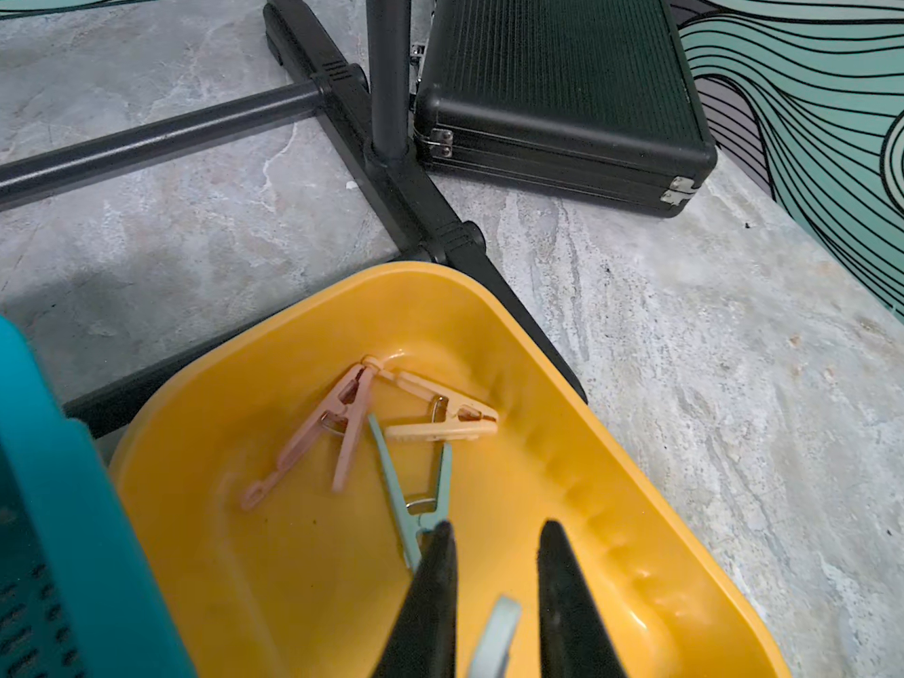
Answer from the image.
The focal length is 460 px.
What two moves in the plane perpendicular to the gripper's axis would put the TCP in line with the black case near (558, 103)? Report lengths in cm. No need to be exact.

Right 4 cm / up 5 cm.

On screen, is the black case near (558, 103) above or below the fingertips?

Above.

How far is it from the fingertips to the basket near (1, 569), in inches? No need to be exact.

Approx. 9 in.

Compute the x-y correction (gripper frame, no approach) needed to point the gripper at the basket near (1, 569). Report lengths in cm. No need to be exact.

Left 20 cm / down 9 cm.

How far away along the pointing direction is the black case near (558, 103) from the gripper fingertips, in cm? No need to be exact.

Approx. 26 cm.

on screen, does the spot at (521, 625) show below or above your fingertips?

Below.

